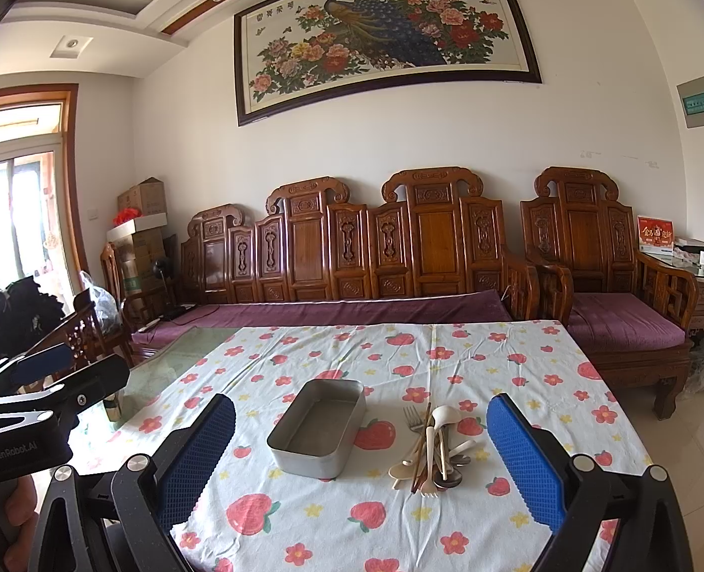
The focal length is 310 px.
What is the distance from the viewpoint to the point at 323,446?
18.81 inches

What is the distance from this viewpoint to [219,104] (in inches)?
68.46

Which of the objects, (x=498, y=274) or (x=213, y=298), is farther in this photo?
(x=213, y=298)

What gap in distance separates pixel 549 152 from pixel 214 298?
2221 mm

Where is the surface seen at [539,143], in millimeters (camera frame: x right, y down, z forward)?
(970, -773, 1282)

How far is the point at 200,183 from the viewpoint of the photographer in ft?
6.36

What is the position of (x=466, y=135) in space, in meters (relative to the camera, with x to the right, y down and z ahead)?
(0.584, -0.798, 1.404)

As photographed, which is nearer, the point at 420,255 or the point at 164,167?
the point at 420,255

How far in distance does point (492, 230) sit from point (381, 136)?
2.510 feet

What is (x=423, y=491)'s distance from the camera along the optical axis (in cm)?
35.3

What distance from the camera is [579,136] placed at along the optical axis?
118.5 cm

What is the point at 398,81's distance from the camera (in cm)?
140.2

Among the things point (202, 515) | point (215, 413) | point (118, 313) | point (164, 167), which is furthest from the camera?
point (164, 167)

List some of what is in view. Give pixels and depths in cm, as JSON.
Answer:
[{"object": "tin", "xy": [319, 438], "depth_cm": 50.1}]

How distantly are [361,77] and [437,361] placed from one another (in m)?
1.55

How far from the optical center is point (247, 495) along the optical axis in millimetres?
376

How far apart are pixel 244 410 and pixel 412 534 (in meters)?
0.45

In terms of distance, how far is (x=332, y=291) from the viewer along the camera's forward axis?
1.69 meters
